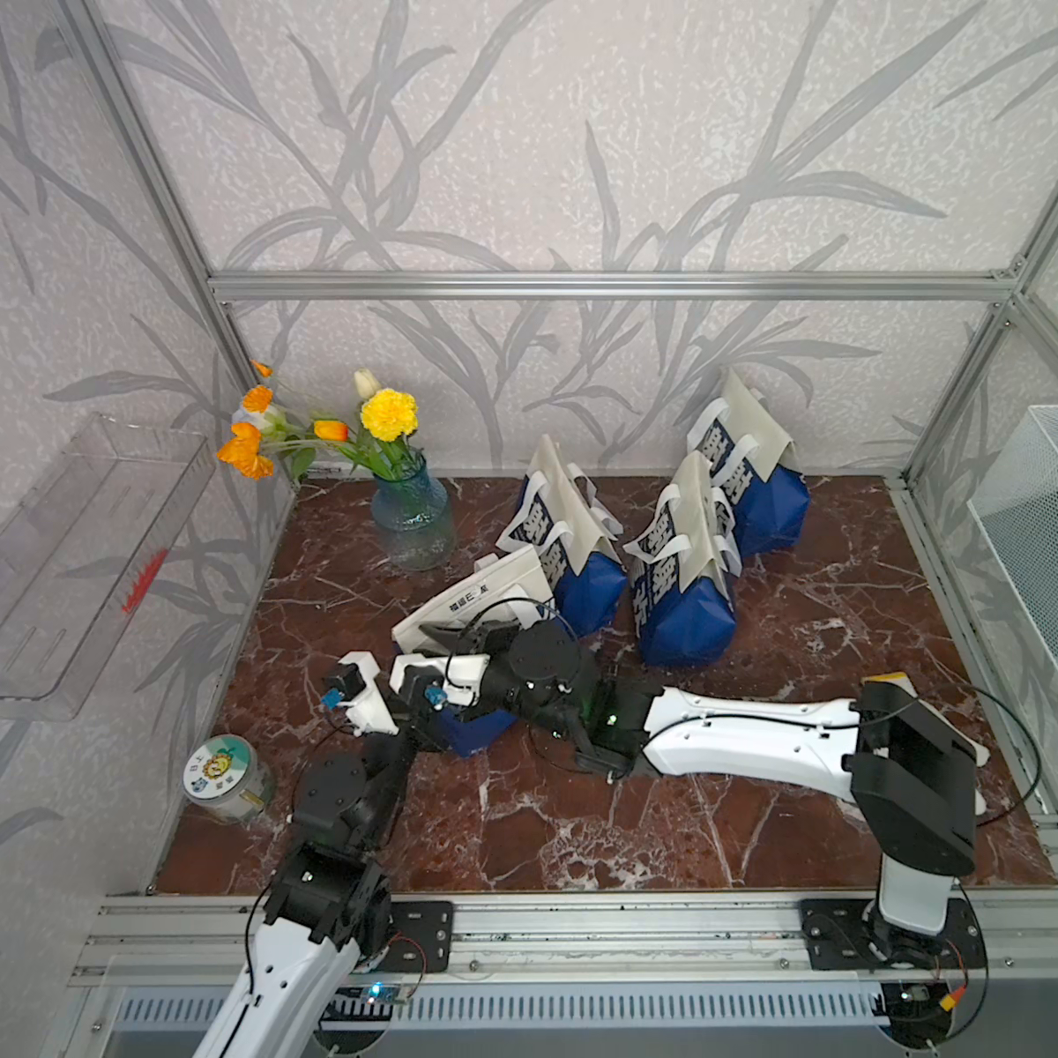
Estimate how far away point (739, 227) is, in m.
0.922
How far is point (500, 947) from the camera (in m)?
0.748
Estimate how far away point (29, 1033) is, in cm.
69.6
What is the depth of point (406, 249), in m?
0.940
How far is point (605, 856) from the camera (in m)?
0.811
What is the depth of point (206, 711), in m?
0.985
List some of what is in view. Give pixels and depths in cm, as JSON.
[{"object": "blue glass vase", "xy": [413, 523], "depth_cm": 101.0}, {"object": "artificial flower bouquet", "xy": [262, 430], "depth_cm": 92.9}]
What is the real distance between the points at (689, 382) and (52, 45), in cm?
91.4
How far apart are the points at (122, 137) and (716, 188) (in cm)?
74.6
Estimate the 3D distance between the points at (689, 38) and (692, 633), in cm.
73.5
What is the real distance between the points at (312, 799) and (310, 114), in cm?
79.8
